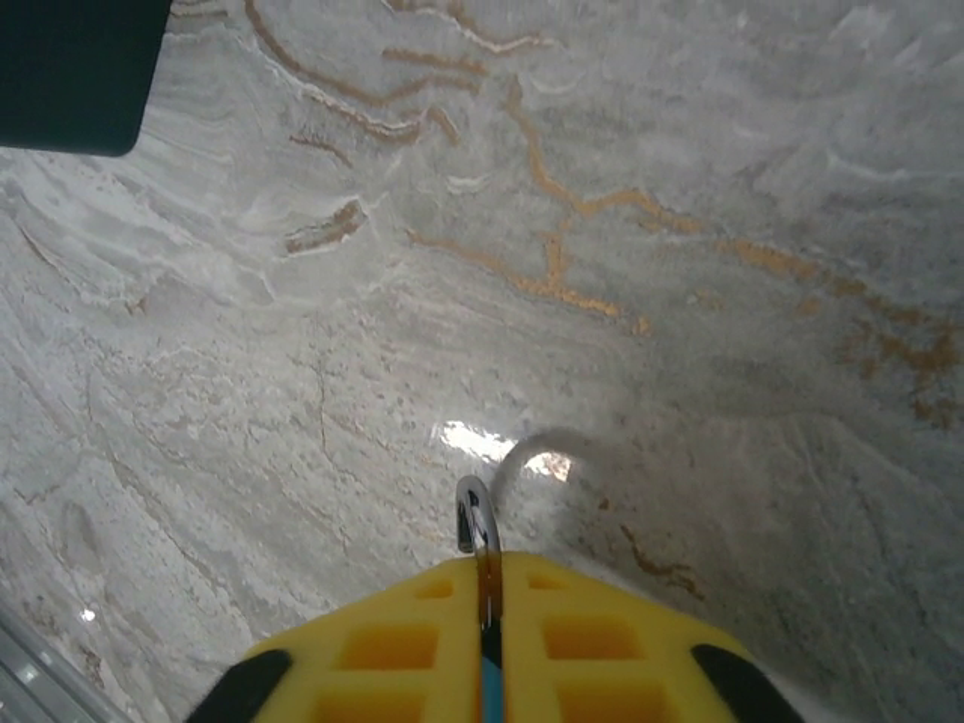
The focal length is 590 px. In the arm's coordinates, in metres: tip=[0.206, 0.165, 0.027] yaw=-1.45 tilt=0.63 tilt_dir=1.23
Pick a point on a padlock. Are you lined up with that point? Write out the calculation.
Padlock: pixel (478, 517)
Going straight down, the gripper lands at: (539, 542)
Offset right in the image ≈ -0.006 m
Offset up in the image ≈ 0.008 m
Image right, in the arm's axes = (cos(yaw), sin(yaw)) = (cos(-1.45), sin(-1.45)) = (0.121, -0.993)
Image up, in the arm's axes = (-sin(yaw), cos(yaw)) = (0.993, 0.121)
Move = offset right · image right + offset up · image up = -0.006 · (0.121, -0.993) + 0.008 · (0.993, 0.121) = (0.007, 0.007) m
Target = tip + move = (0.206, 0.165) + (0.007, 0.007) = (0.213, 0.172) m
Distance to move = √(0.007² + 0.007²) = 0.010 m
Lined up (within 0.02 m)? 0.010 < 0.02, so yes
